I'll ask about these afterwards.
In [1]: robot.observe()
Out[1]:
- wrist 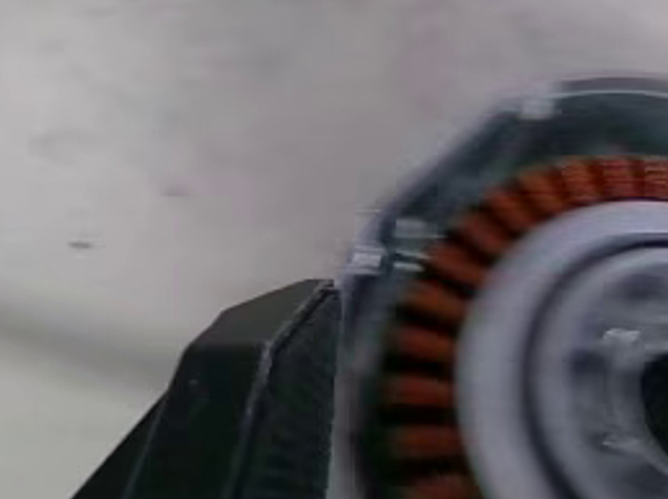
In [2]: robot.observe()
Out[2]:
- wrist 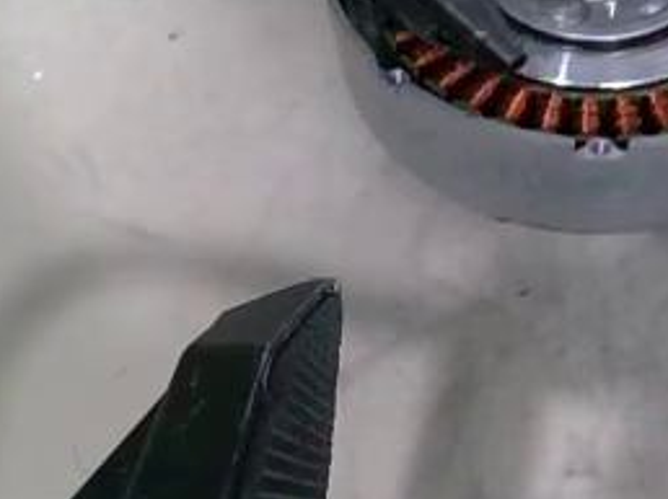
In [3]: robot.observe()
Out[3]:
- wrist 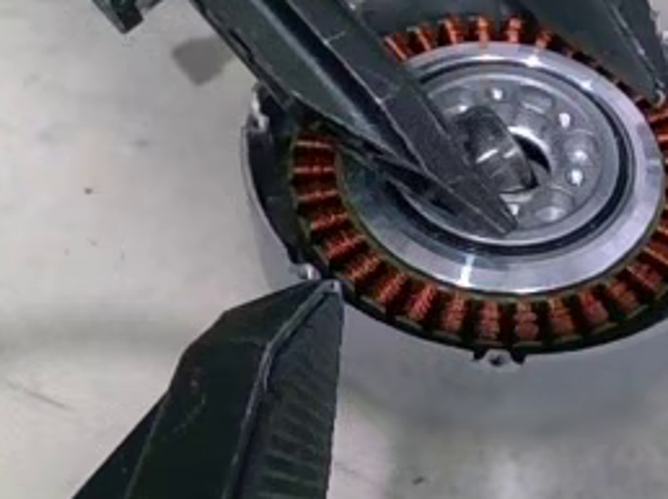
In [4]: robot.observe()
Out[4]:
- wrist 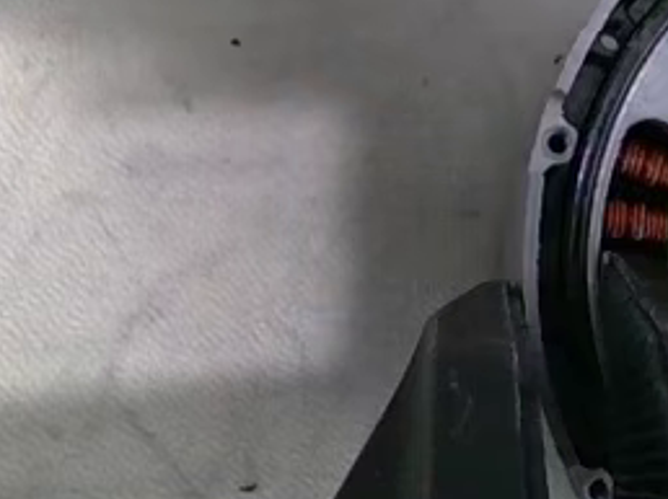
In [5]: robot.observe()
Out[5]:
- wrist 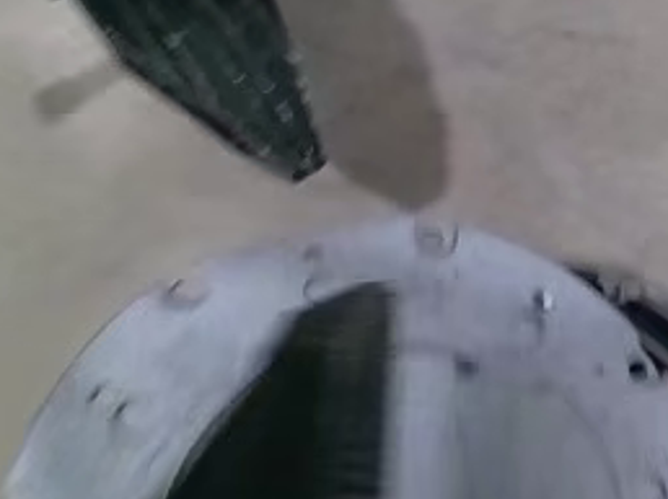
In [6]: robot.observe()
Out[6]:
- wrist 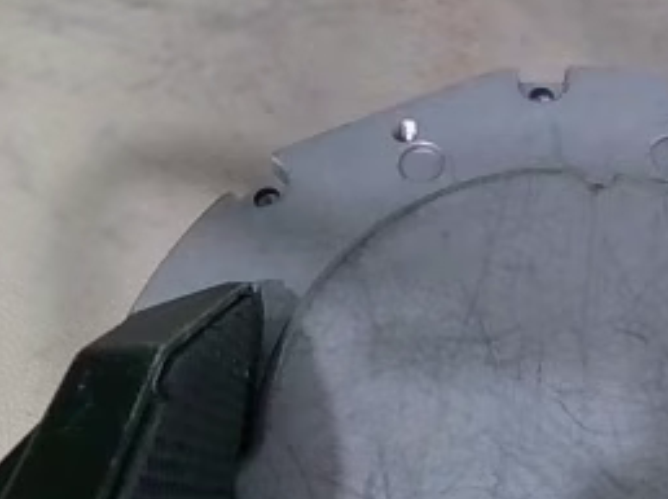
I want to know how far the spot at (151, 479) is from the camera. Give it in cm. 7.4cm
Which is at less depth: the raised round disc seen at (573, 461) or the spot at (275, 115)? the raised round disc seen at (573, 461)
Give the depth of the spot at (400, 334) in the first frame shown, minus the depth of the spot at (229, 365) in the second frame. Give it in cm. 4.0cm
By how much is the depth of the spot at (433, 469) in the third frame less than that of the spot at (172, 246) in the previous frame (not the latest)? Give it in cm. 5.5cm
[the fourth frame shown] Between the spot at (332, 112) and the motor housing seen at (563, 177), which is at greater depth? the spot at (332, 112)
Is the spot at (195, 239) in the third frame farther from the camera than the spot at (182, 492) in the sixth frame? yes
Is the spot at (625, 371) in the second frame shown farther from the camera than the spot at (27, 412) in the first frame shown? yes
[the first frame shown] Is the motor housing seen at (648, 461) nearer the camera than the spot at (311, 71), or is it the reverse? the motor housing seen at (648, 461)
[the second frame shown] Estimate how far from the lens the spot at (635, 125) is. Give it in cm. 15.7cm
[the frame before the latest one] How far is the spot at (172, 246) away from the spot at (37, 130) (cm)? 5.5cm
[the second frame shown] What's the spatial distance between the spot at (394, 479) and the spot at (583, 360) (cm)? 3.6cm
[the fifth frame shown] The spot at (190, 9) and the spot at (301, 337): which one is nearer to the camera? the spot at (301, 337)
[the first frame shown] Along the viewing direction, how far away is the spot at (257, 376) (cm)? 7.9cm
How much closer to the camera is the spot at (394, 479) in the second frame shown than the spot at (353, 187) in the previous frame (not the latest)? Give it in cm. 7.2cm
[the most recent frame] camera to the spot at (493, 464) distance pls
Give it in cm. 8.9cm
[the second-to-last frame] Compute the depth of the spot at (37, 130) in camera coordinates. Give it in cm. 26.2cm
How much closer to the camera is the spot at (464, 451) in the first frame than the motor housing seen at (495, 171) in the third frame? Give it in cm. 6.4cm
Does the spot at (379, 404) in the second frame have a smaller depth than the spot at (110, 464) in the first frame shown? no
